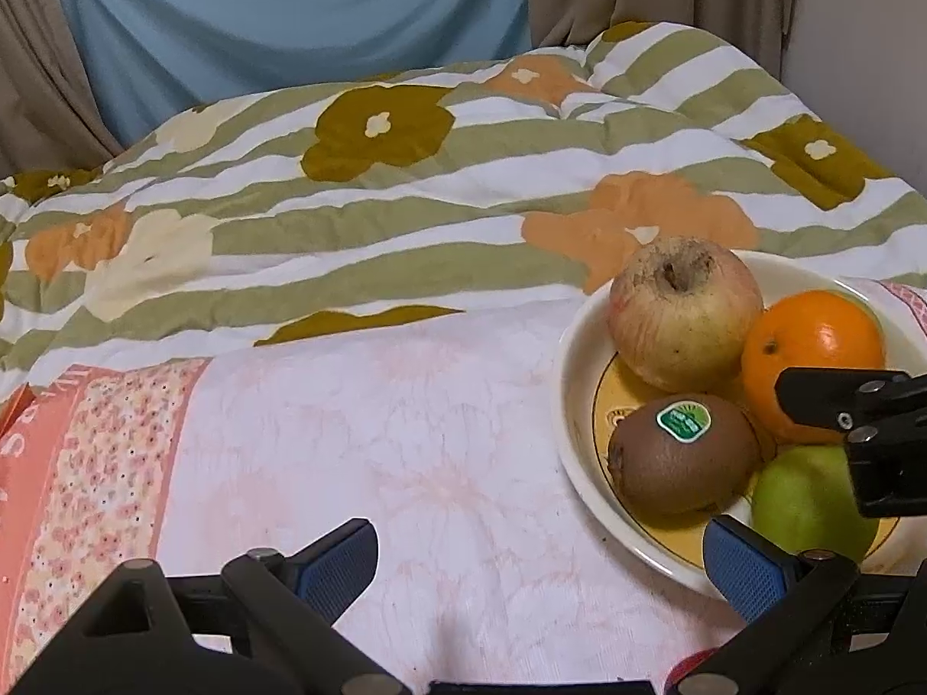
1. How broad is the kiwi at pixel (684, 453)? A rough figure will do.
0.06 metres
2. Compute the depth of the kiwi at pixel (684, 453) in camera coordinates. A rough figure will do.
0.21 metres
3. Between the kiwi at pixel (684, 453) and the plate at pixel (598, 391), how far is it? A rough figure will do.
0.07 metres
